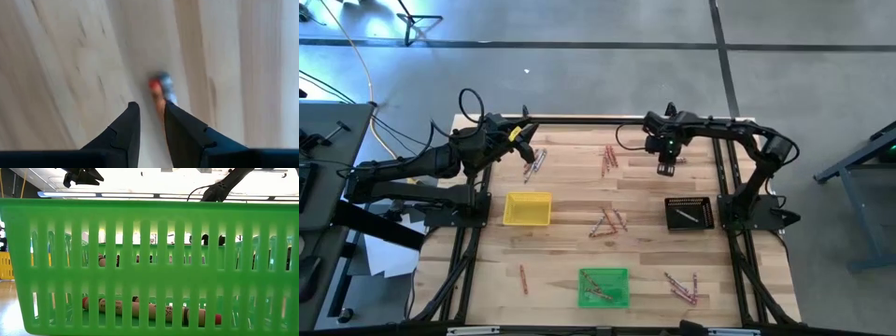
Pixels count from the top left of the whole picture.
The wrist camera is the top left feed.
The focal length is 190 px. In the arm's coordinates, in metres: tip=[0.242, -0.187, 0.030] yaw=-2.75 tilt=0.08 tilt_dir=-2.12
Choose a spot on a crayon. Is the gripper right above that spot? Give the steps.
Crayon: at (160, 87)
Where the gripper would land: (147, 86)
Gap right in the picture ≈ 0.009 m
Gap up in the picture ≈ 0.001 m
Picture right, in the arm's axes = (cos(yaw), sin(yaw)) = (cos(-2.75), sin(-2.75)) = (-0.924, -0.382)
Picture up, in the arm's axes = (-sin(yaw), cos(yaw)) = (0.382, -0.924)
Move = gap right × picture right + gap up × picture up = 0.009 × (-0.924, -0.382) + 0.001 × (0.382, -0.924) = (-0.008, -0.004) m
Target = tip + move = (0.242, -0.187) + (-0.008, -0.004) = (0.234, -0.191) m
Distance to move = √((-0.008)² + (-0.004)²) = 0.009 m
Lined up (within 0.02 m)? 0.009 < 0.02, so yes
